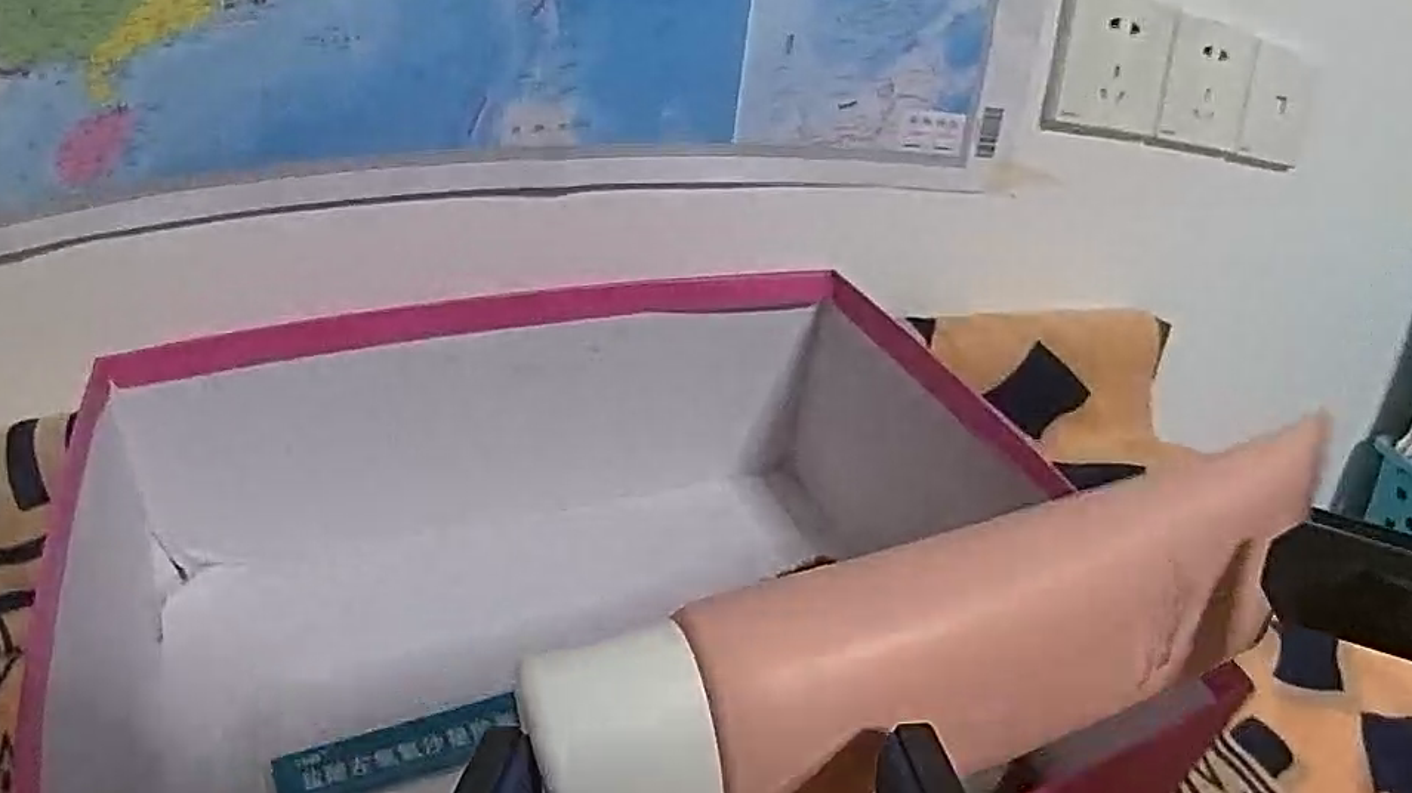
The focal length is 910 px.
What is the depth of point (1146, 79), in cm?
43.1
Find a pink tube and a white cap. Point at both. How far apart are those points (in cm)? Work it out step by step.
Pink tube: pixel (728, 725), depth ≈ 11.5 cm
White cap: pixel (614, 718), depth ≈ 11.2 cm
Offset in the image plane ≈ 1.4 cm
Depth offset = 11.5 - 11.2 = 0.3 cm
Straight-line distance = sqrt(offset in the image plane^2 + depth offset^2) = sqrt(1.4^2 + 0.3^2) = 1.4 cm
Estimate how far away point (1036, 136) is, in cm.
43.8
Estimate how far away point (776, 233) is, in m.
0.421
